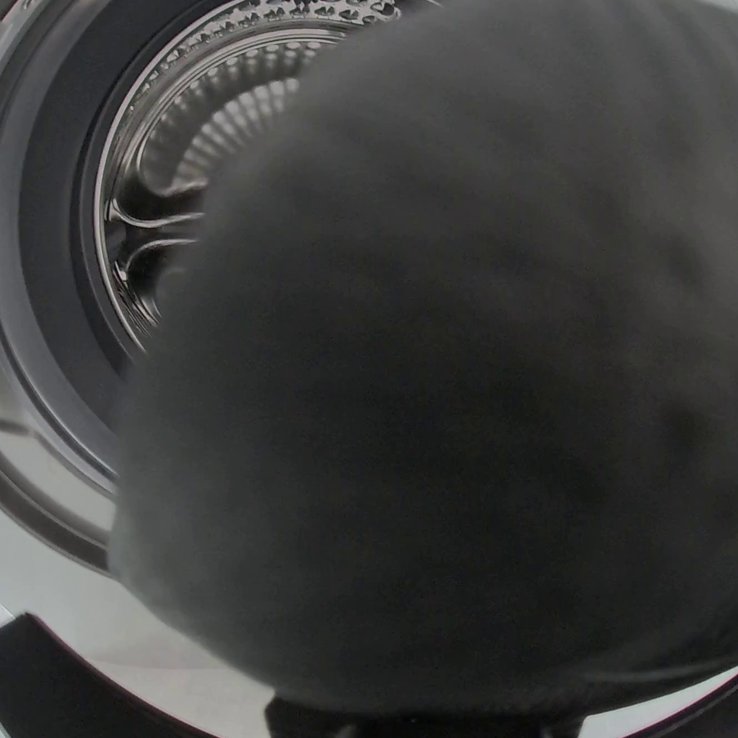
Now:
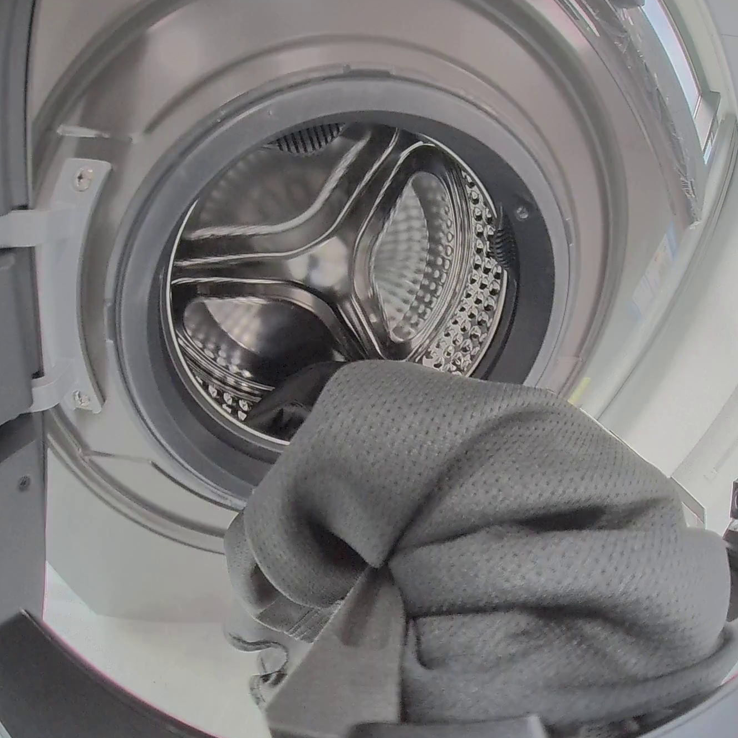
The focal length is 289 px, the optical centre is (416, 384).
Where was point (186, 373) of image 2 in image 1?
[114, 308]
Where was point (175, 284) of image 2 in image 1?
[145, 250]
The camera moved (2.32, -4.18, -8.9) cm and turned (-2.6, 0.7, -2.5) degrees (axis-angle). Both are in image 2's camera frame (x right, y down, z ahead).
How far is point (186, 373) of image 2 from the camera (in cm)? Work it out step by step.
Same point in image 1: (114, 308)
Lens distortion: too large to triangulate
Estimated depth ≈ 18.7 cm
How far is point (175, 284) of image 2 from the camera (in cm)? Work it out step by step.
Same point in image 1: (145, 250)
Lens distortion: too large to triangulate
Estimated depth ≈ 31.5 cm
